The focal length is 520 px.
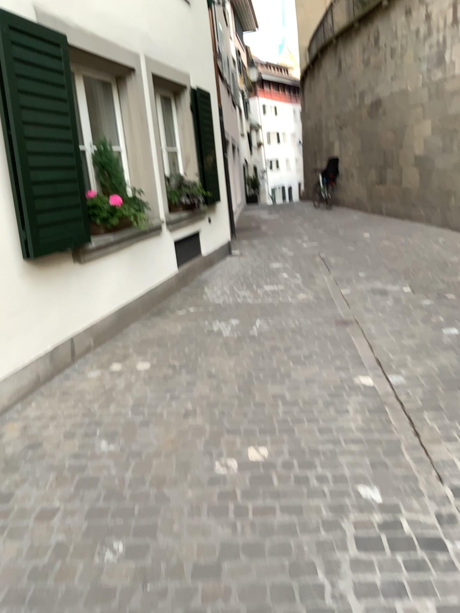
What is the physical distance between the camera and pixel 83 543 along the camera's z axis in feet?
6.74

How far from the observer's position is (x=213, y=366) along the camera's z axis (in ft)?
12.5

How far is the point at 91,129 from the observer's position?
15.4 ft

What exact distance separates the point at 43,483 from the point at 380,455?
165 cm

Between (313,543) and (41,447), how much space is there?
156cm

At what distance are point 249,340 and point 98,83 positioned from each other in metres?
2.82

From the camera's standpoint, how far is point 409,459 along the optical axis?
251cm

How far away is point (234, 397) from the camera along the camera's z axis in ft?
10.8

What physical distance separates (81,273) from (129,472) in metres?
2.04

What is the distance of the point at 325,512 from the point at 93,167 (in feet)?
12.0

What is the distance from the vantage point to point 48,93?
3477 millimetres

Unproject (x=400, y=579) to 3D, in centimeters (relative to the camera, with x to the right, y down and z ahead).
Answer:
(60, 97, 182)

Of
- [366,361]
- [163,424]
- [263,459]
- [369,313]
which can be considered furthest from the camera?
[369,313]

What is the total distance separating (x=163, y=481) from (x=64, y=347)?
1.77 meters

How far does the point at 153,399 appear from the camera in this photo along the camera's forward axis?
3.29 meters

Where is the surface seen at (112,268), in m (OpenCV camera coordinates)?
(-1.06, -0.33, 4.62)

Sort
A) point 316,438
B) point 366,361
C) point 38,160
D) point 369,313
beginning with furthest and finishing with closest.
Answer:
point 369,313
point 366,361
point 38,160
point 316,438

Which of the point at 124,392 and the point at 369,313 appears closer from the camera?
the point at 124,392

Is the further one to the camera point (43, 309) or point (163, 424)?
point (43, 309)

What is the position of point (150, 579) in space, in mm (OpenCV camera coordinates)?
(-289, 995, 1865)

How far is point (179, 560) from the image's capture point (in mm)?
1948

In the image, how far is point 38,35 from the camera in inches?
132

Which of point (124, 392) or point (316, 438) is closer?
point (316, 438)
